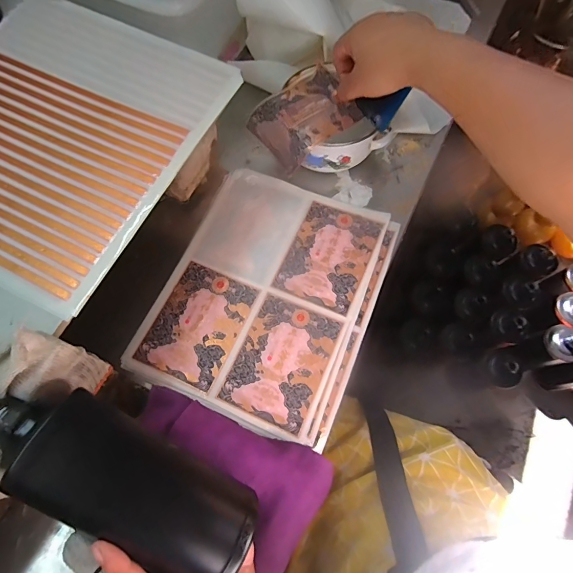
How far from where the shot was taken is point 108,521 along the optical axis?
230 millimetres

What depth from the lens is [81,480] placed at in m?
0.230

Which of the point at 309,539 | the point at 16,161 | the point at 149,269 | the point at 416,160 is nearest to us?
the point at 16,161

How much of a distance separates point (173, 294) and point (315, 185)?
0.237 meters

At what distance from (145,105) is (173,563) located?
15.83 inches

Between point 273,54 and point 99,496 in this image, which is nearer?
point 99,496

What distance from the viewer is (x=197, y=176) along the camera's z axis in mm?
459

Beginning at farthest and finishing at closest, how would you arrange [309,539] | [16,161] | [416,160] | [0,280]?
1. [416,160]
2. [309,539]
3. [16,161]
4. [0,280]

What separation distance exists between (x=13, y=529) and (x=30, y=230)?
28.1 cm

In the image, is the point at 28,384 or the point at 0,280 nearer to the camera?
the point at 28,384

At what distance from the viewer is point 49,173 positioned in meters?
0.323

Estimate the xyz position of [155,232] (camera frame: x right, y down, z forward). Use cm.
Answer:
(-17.2, -6.9, 46.0)

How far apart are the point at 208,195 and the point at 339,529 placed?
1.432ft

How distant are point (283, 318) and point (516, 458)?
0.751 metres

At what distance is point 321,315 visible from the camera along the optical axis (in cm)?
41.6

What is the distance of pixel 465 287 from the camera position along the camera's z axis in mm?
807

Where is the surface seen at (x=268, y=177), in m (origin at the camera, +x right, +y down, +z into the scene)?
(-0.026, -0.142, 0.484)

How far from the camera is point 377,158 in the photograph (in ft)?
1.691

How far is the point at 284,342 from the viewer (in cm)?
40.4

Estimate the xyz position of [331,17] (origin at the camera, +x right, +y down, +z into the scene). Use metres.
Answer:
(0.052, -0.328, 0.468)

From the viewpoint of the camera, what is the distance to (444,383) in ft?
2.620

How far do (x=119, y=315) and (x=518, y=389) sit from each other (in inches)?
36.25

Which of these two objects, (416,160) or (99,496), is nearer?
(99,496)
